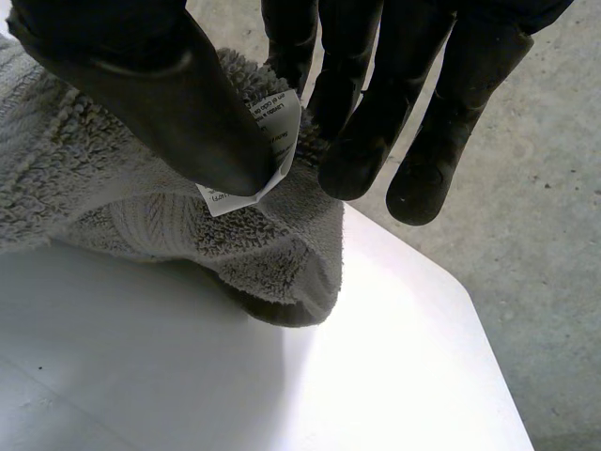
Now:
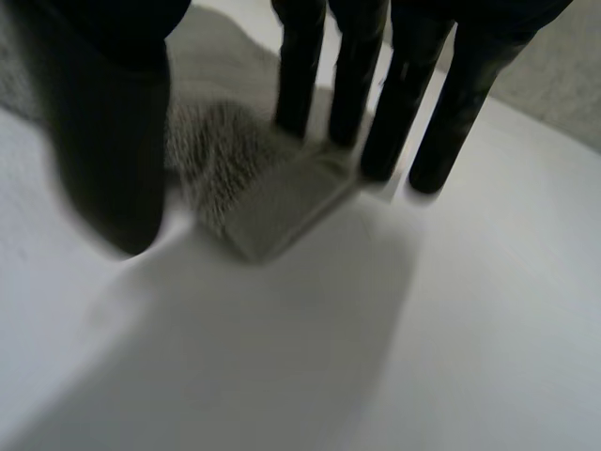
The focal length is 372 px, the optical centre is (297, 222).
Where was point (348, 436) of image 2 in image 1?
out of view
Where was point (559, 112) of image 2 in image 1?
[430, 244]
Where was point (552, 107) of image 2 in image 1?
[426, 240]
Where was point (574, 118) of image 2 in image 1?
[441, 251]
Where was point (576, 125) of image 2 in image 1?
[443, 256]
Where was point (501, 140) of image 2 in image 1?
[384, 277]
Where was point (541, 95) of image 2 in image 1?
[417, 229]
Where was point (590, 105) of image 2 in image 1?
[452, 242]
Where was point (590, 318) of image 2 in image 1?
out of view
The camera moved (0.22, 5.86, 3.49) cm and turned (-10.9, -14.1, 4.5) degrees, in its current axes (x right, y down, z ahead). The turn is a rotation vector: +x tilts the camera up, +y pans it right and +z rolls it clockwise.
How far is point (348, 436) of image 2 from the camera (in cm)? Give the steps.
Same point in image 1: out of view, so can't triangulate
Estimated depth ≈ 12.9 cm
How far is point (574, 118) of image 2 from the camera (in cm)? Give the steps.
Same point in image 1: (441, 251)
Lens distortion: small
With the camera's turn undone = (441, 251) rotated by (10.9, 14.1, -4.5) degrees = (561, 162)
Parallax in y = 162 - 118 = 44 px
Pixels from centre = 162 - 222 = -60 px
Depth = (focal length · move down - pixels from centre · move ahead) / parallax = (372 · 5.86 - (-60) · 3.49) / 44 = (2179.92 - (-209.4)) / 44 = 2389.32 / 44 = 54.3 cm
